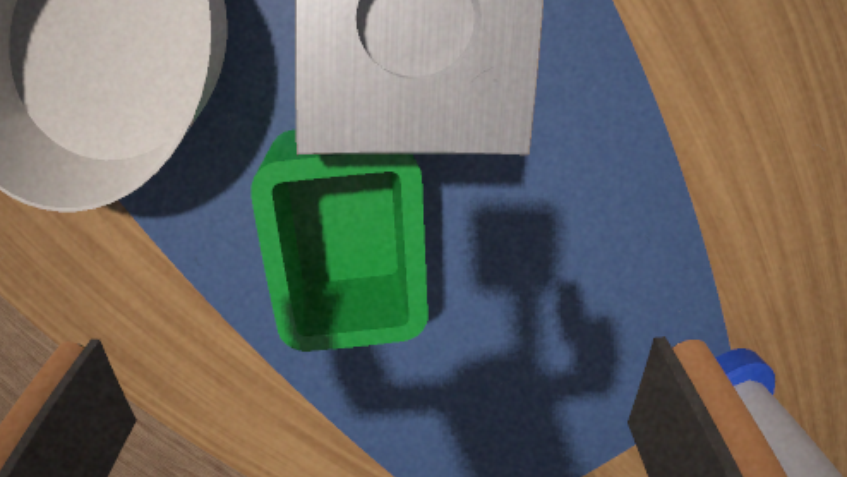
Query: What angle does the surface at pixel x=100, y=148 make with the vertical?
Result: 90°
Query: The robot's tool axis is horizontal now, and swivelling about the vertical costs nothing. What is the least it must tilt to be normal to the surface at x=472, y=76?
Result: 90°
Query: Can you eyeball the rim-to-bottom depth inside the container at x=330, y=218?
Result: 4 cm
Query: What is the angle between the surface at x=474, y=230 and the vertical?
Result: 90°
